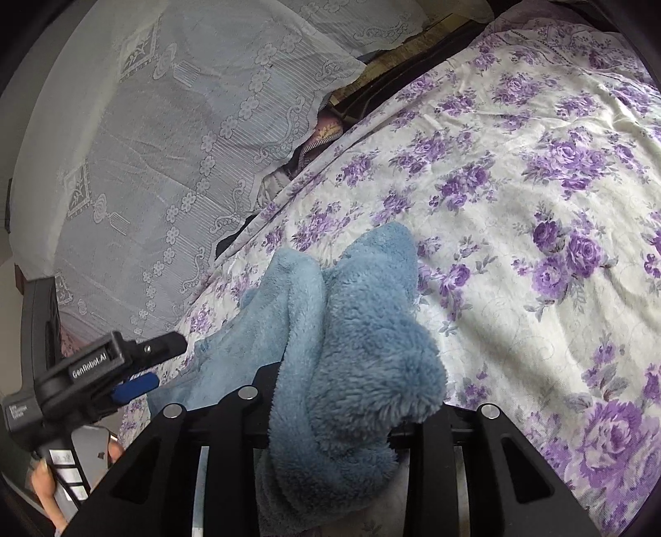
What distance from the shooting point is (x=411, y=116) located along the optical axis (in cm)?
27.0

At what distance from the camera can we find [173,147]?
1.503ft

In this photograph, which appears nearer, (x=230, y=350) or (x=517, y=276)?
(x=517, y=276)

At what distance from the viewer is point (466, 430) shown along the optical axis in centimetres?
6.5

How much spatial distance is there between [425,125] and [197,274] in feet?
2.19

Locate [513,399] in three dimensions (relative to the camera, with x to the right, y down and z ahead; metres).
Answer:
(0.068, 0.044, 0.070)

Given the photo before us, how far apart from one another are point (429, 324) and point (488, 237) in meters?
0.06

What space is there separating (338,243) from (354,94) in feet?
1.27

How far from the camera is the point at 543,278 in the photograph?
0.281ft

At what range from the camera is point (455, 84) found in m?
0.23

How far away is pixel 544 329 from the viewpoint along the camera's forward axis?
0.07 metres

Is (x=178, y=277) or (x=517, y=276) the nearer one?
(x=517, y=276)

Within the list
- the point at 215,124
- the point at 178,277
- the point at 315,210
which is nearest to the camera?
the point at 315,210

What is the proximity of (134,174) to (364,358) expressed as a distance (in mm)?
734

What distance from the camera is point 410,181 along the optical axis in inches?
8.91

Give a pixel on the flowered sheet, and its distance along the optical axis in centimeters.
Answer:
(537,207), 10.3 centimeters

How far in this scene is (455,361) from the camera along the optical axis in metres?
0.10

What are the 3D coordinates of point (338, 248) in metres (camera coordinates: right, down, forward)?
(0.006, -0.032, 0.246)
